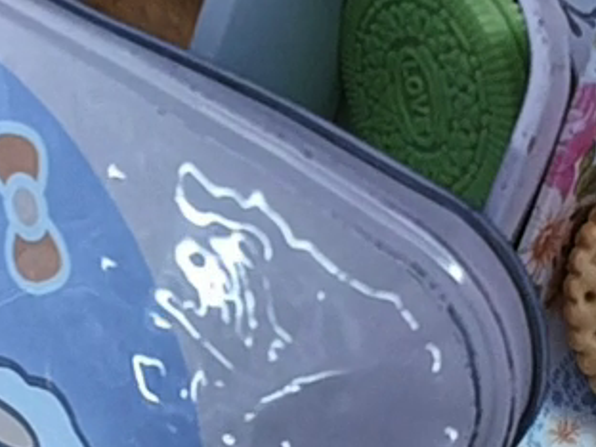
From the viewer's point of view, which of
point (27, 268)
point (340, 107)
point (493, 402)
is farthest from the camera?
point (340, 107)

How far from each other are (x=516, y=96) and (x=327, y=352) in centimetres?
4.2

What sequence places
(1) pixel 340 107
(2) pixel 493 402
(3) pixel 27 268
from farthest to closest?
(1) pixel 340 107
(3) pixel 27 268
(2) pixel 493 402

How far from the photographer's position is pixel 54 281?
0.278 feet

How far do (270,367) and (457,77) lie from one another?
47mm

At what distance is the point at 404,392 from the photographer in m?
0.063

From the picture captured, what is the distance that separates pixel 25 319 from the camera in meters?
0.090

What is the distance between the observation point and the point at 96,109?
75 millimetres

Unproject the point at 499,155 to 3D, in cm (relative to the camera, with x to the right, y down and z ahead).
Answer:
(2.7, -0.9, 8.4)

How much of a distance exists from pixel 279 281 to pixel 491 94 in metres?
0.039

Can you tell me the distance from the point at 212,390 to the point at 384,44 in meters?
0.058

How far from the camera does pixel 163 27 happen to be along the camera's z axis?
0.363 feet

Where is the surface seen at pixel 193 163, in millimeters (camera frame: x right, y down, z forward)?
(-11, -7, 70)

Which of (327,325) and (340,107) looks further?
(340,107)

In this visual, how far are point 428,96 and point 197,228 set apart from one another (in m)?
0.042

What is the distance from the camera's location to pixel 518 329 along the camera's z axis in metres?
0.062

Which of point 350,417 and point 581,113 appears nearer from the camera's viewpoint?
point 350,417

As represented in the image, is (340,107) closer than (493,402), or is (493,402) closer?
(493,402)

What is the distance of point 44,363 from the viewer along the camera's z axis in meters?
0.089

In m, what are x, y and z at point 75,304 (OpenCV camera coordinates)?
(-0.030, 0.011, 0.083)

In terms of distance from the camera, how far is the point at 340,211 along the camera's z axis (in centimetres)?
6.3

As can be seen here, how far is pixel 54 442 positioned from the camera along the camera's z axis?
9.2cm

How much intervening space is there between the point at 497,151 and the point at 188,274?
0.043 meters
